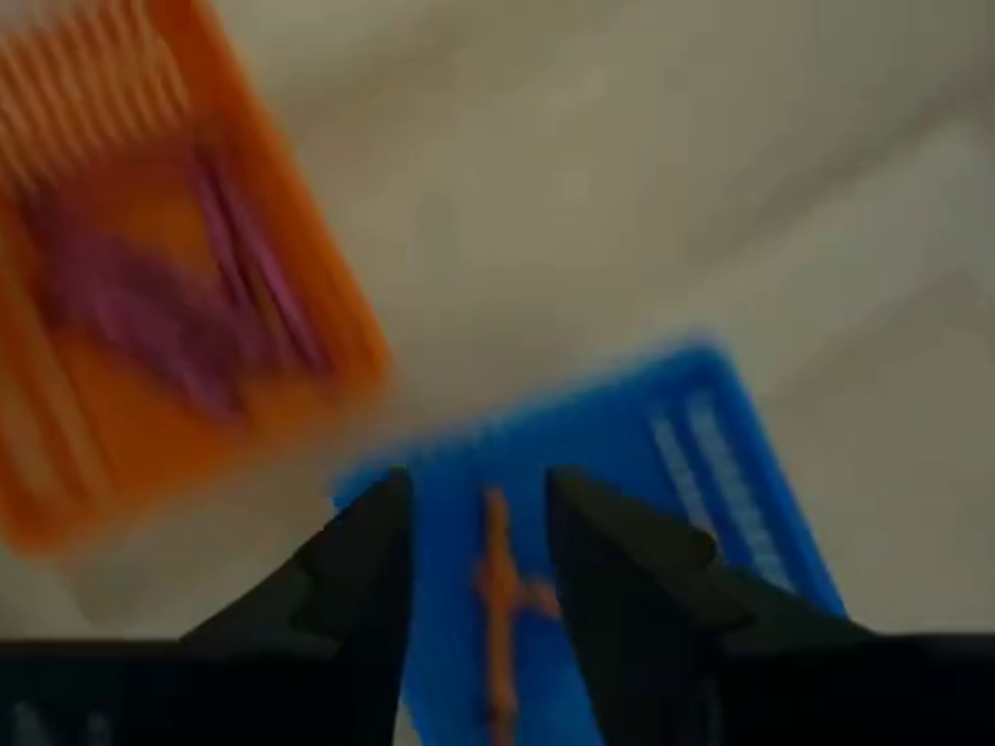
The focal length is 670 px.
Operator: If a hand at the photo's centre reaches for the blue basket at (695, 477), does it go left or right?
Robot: right
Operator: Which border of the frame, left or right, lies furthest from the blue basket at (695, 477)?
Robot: left
